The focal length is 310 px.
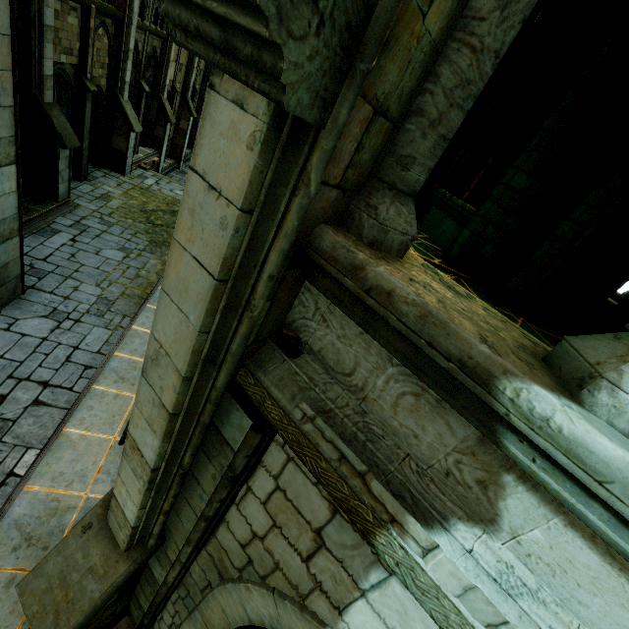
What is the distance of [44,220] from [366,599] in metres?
14.6

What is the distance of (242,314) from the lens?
159cm

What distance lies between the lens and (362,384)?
1.72 meters

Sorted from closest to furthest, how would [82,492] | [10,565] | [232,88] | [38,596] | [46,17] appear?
[232,88] → [38,596] → [10,565] → [82,492] → [46,17]

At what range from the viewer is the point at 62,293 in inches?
361

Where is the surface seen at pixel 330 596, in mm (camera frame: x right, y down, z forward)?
(97, 1691, 1889)

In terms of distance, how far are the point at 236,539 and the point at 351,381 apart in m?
1.68

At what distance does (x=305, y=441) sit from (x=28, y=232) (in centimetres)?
1333

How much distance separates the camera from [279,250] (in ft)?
4.46

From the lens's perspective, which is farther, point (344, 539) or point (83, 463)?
point (83, 463)

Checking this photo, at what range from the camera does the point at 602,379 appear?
1.15 meters

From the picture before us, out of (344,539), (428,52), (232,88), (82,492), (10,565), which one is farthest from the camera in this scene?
(82,492)

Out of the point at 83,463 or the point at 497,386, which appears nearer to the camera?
the point at 497,386

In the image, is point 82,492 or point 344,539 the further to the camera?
point 82,492

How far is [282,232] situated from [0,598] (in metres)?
6.68

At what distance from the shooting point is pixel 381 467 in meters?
1.64

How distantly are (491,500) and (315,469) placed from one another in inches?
33.6

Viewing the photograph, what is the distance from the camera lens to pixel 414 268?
5.49 feet

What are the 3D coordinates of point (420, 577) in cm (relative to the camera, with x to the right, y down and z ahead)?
(49, 122, 146)

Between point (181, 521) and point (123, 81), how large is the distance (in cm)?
1930

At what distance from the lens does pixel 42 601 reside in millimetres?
3066

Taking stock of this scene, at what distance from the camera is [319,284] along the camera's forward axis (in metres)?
1.65

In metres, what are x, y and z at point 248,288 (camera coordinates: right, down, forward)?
(-0.31, -0.12, 1.48)
